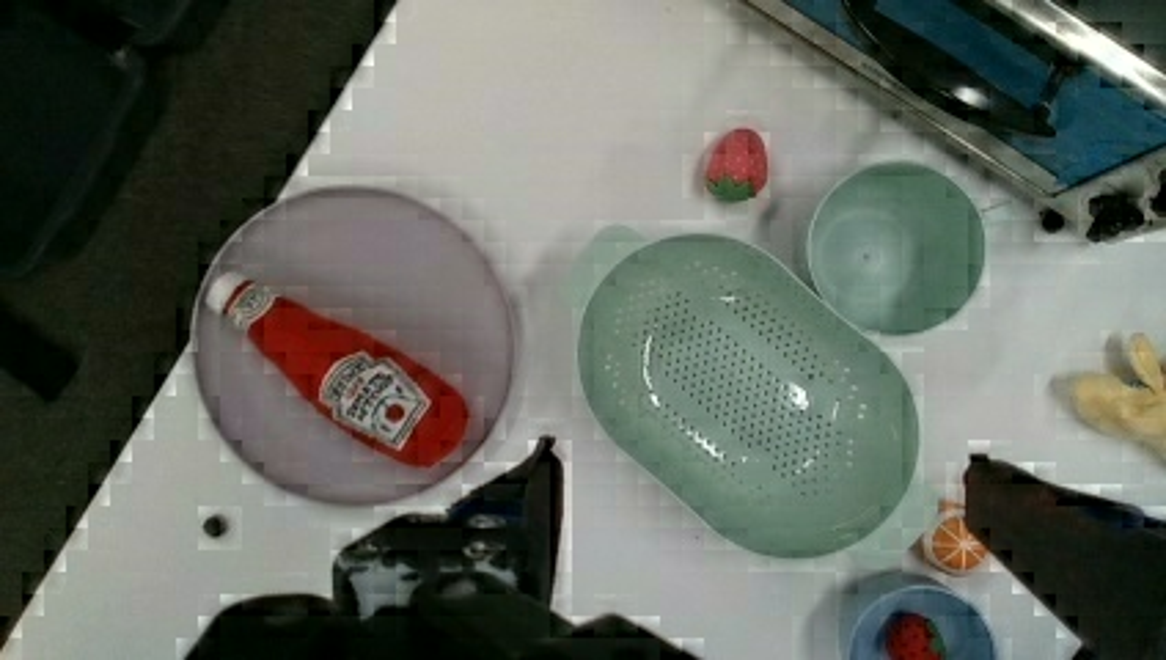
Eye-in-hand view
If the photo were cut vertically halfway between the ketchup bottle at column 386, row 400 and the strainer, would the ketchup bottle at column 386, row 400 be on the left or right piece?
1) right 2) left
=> 2) left
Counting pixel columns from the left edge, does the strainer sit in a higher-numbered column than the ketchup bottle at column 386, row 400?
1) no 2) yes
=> 2) yes
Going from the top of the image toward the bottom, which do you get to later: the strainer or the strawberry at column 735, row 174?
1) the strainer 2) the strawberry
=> 1) the strainer
